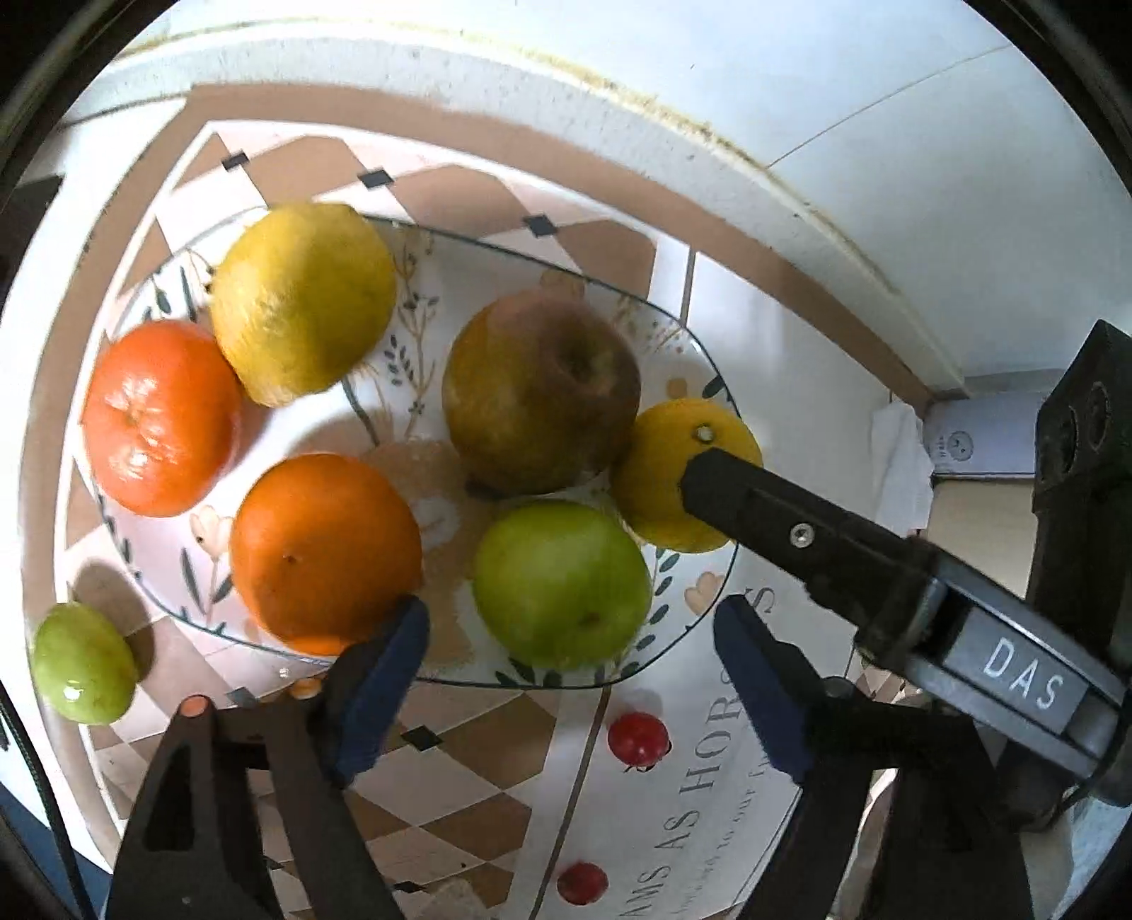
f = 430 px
Can you measure the green fruit located at (559, 586) to the plate located at (383, 417)?

~8.8 centimeters.

Planning a pinch grasp on the brownish fruit located at (540, 378): how wide is it?

~5.8 centimeters.

